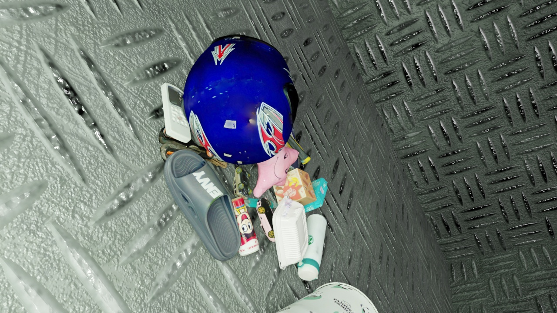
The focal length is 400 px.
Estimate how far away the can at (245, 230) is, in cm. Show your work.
Opposite edges: (240, 196), (248, 254)
Physical span across the line of sight: about 13.9 cm
Span in the image = sqrt((248 - 240)^2 + (254 - 196)^2) = 59 px
Depth = focal length * physical span / span in the image = 400 * 13.9 / 59 = 94.2 cm
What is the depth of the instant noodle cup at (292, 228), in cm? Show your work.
Opposite edges: (286, 196), (294, 264)
Physical span across the line of sight: about 18.8 cm
Span in the image = sqrt((294 - 286)^2 + (264 - 196)^2) = 68 px
Depth = focal length * physical span / span in the image = 400 * 18.8 / 68 = 110.6 cm
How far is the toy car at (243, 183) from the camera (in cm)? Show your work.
Opposite edges: (238, 165), (238, 196)
Physical span across the line of sight: about 8.0 cm
Span in the image = 196 - 165 = 31 px
Depth = focal length * physical span / span in the image = 400 * 8.0 / 31 = 103.2 cm
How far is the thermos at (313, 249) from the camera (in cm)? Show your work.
Opposite edges: (319, 214), (305, 280)
Physical span across the line of sight: about 20.6 cm
Span in the image = sqrt((319 - 305)^2 + (280 - 214)^2) = 67 px
Depth = focal length * physical span / span in the image = 400 * 20.6 / 67 = 123.0 cm
